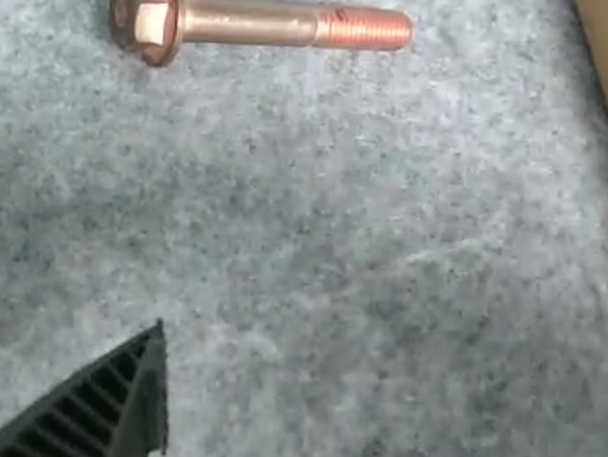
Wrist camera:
1. Which one's further back, the surface at [301, 103] or the surface at [21, 397]?
the surface at [301, 103]
2. Report the depth difference of the surface at [148, 129] with respect to the surface at [18, 383].
2.5 centimetres
3. Depth of the surface at [356, 253] from the viewer?
18.1 centimetres
4. How far does the camera sit from the surface at [431, 186]?
19.7 centimetres
5. How much distance separates the camera from the surface at [158, 162]?
16.1 centimetres
6. Not the pixel distance, the real one: how far is the surface at [356, 253] from the surface at [18, 383]?
8.1 centimetres
